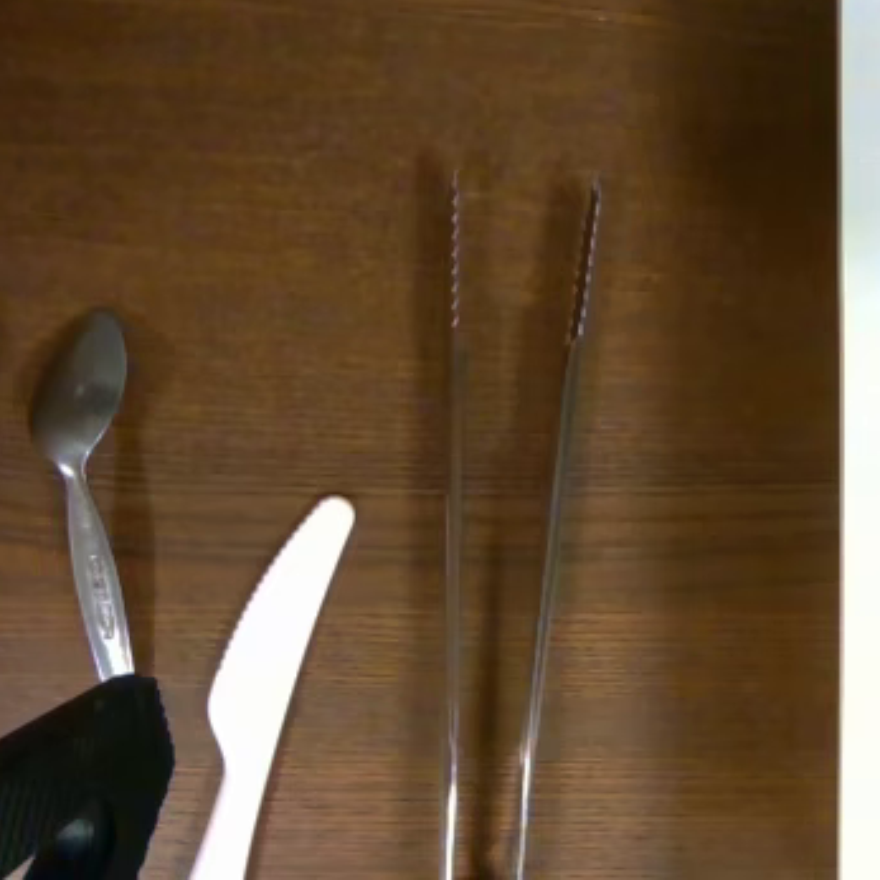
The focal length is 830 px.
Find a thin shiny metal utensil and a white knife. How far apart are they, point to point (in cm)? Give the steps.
Thin shiny metal utensil: pixel (592, 221), depth ≈ 24.9 cm
White knife: pixel (252, 688), depth ≈ 23.7 cm
Offset across the image ≈ 16.9 cm
Depth offset = 24.9 − 23.7 = 1.2 cm
Distance = √(offset across the image² + depth offset²) = √(16.9² + 1.2²) = 16.9 cm
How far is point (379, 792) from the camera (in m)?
0.241
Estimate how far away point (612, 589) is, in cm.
24.8
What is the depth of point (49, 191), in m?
0.235
